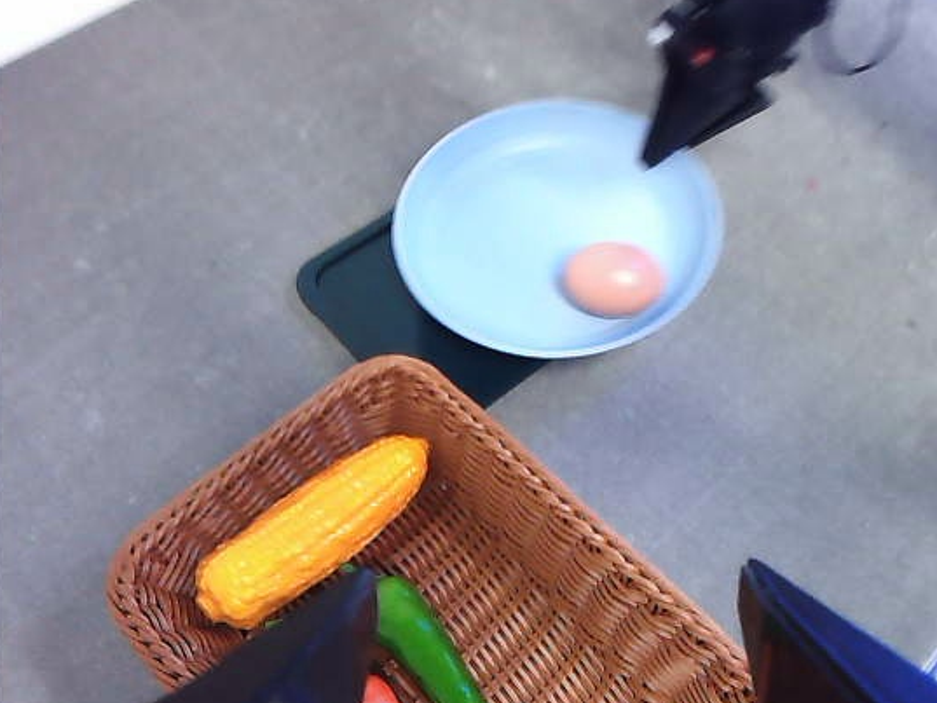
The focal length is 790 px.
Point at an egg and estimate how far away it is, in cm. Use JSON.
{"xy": [611, 279], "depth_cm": 52.8}
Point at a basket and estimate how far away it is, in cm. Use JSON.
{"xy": [620, 695], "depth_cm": 41.8}
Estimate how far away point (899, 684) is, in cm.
8.7
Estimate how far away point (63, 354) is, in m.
0.522
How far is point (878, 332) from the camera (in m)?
0.545
